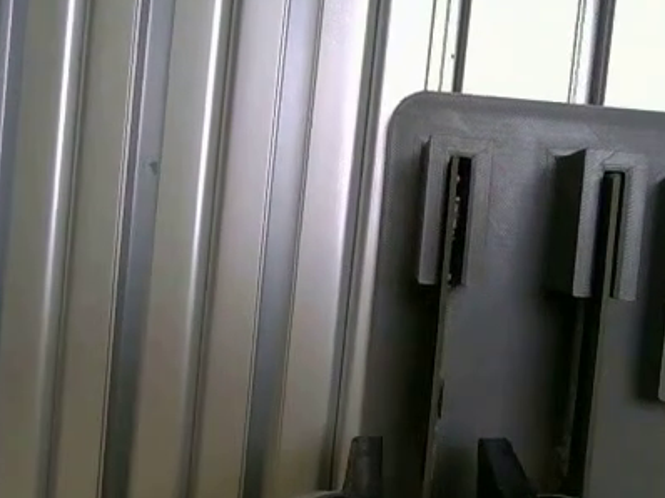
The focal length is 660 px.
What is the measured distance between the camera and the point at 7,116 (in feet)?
0.62

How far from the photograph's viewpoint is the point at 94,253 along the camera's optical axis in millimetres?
186

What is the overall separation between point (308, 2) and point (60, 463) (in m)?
0.15

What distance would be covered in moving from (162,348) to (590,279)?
11.5cm

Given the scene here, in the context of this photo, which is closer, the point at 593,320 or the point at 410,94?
the point at 593,320

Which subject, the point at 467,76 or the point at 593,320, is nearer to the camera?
the point at 593,320

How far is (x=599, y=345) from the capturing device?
14.7cm

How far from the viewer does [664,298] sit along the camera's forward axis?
6.39 inches

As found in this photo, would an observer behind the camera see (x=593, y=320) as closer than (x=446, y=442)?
Yes

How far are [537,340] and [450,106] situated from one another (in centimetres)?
6.7

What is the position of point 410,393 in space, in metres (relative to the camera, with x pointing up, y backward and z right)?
(-0.039, -0.177, 0.021)

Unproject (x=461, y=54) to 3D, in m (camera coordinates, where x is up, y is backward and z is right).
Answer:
(0.054, -0.180, 0.036)

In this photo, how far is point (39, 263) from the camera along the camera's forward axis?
0.19 m

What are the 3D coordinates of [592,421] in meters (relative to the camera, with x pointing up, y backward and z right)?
(-0.043, -0.156, 0.064)

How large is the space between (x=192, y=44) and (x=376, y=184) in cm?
6.3

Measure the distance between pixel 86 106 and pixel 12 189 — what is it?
0.03m

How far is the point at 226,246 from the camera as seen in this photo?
18.4cm

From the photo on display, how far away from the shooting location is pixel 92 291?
0.612 feet

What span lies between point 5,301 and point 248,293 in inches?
2.65

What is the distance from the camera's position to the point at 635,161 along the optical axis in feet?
0.48

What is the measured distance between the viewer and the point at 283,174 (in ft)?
0.61
